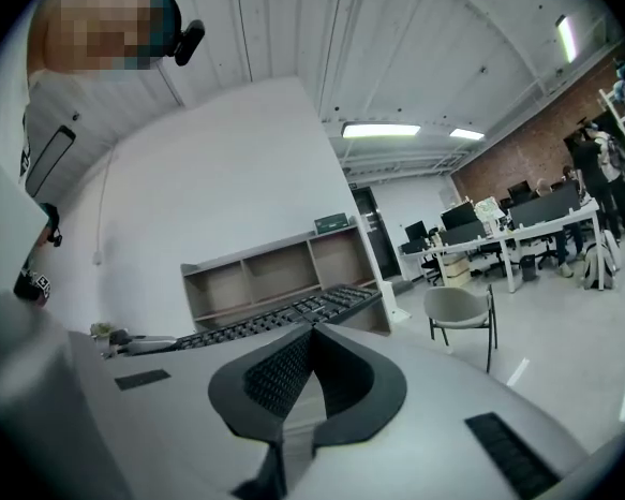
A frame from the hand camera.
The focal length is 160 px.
what depth is pixel (x=210, y=270) at
(A) 12.9 cm (B) 48.6 cm (C) 25.0 cm (D) 94.2 cm
Answer: B
In this picture, how far from the camera is pixel (x=211, y=205)?
(A) 21.1 cm (B) 33.2 cm (C) 52.1 cm
Answer: C
What's the distance between pixel (x=439, y=289) and pixel (x=264, y=243)?
(A) 87.0 cm (B) 34.1 cm (C) 54.5 cm (D) 138.9 cm
Answer: A
